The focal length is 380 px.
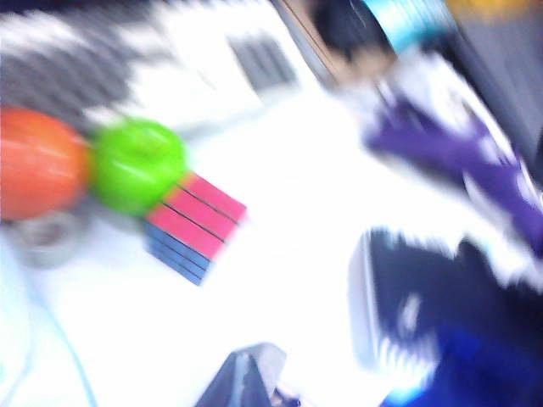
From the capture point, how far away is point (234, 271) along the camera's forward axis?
1.103 feet

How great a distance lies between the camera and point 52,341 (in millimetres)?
240

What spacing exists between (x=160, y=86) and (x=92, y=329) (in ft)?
0.73

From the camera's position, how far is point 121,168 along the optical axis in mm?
285

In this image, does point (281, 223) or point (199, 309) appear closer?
point (199, 309)

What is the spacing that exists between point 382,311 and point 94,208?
0.27m

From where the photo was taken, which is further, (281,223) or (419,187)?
(419,187)

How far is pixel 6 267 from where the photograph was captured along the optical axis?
25.4cm

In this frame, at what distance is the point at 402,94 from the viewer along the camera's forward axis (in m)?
0.47

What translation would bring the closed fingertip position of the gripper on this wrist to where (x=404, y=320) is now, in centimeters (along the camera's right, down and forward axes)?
(5.6, 0.5, 4.8)

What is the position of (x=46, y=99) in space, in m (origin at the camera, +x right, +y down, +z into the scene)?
(-0.192, -0.087, 0.320)

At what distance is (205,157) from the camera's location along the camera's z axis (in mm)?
383

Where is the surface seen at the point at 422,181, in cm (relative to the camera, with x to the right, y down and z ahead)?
(16.5, -2.6, 44.4)

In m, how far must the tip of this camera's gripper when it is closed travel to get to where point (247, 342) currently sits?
0.23

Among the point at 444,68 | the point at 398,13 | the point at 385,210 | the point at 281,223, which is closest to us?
the point at 281,223

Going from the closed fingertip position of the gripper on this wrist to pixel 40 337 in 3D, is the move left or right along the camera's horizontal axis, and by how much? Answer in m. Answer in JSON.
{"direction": "left", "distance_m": 0.138}

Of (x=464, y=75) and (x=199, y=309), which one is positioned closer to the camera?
(x=199, y=309)

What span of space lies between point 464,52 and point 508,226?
0.708ft

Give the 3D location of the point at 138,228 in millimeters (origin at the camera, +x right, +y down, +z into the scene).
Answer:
(-120, 21, 332)

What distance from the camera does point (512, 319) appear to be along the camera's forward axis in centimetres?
16.7

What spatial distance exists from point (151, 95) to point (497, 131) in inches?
15.00

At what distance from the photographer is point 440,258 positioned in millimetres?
163

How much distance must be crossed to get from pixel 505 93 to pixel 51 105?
0.47m

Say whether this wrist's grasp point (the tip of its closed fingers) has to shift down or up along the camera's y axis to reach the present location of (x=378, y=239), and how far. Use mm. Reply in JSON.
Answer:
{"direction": "up", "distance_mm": 24}

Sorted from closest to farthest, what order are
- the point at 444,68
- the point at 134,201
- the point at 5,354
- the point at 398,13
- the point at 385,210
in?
the point at 5,354, the point at 134,201, the point at 385,210, the point at 444,68, the point at 398,13

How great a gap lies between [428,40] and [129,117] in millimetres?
421

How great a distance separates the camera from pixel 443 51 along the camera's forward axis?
0.50m
